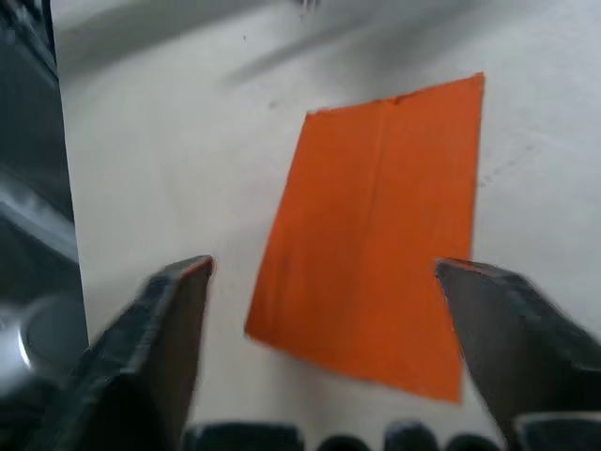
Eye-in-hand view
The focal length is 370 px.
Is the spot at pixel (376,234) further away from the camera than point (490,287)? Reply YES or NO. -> YES
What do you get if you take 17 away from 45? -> 28
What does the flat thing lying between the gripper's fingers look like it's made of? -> It looks like it's made of paper or thin card.
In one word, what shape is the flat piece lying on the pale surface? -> Rectangular
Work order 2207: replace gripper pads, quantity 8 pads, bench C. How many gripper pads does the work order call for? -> 8 pads
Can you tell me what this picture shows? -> A flat orange piece that looks like paper or card lies on a pale surface, with two dark gripper fingers reaching in from the bottom corners.
